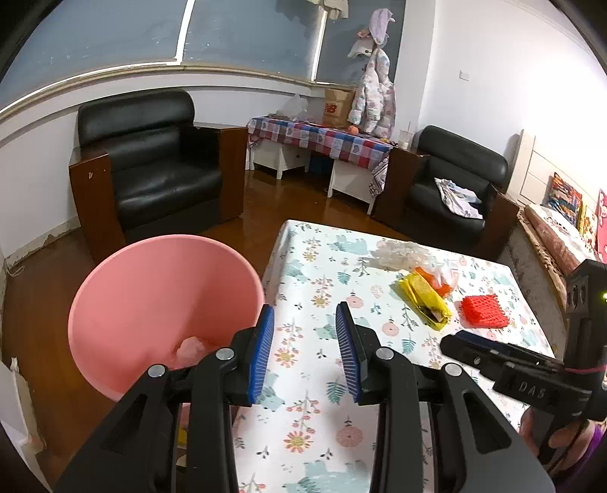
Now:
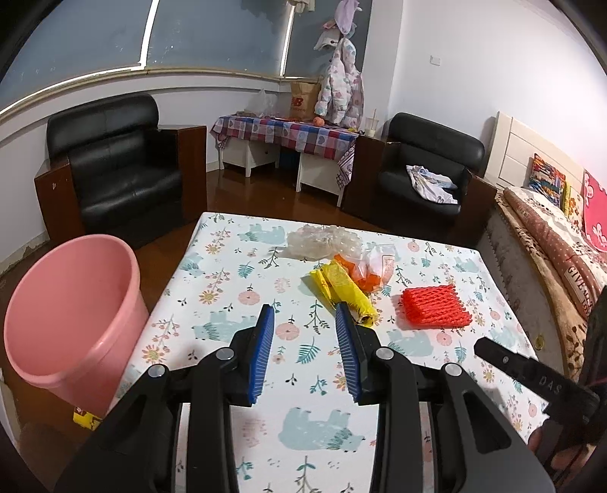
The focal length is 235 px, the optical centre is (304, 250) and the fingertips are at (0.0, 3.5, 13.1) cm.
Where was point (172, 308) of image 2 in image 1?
[291, 312]
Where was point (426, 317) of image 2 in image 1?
[481, 319]
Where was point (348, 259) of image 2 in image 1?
[426, 271]
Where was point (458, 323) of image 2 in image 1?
[501, 324]
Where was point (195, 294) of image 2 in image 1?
[307, 299]
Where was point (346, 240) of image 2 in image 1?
[421, 254]
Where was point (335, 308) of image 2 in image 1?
[419, 310]
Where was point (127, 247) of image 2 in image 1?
[230, 250]
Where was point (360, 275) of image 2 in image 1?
[439, 285]
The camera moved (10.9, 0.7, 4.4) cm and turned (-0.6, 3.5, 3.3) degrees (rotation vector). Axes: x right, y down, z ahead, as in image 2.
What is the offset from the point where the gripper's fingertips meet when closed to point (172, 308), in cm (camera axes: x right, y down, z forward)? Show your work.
Same point in image 1: (291, 312)
Lens distortion: too large to triangulate
Depth by eye ≈ 20.7 cm
Right of the camera ≈ -13.5 cm
Down from the camera ≈ 6.0 cm
Offset = (right, down, depth) − fingertips = (-13.5, 6.0, 20.7) − (0.0, 3.5, 13.1) = (-13.5, 2.5, 7.6) cm
Between the fingers? no
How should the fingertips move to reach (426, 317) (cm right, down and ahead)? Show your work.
Same point in image 1: (481, 319)
Lens distortion: too large to triangulate
Depth by eye ≈ 22.2 cm
Right of the camera ≈ 13.3 cm
Down from the camera ≈ 7.4 cm
Offset = (right, down, depth) − fingertips = (13.3, 7.4, 22.2) − (0.0, 3.5, 13.1) = (13.3, 3.9, 9.1) cm
Between the fingers? no
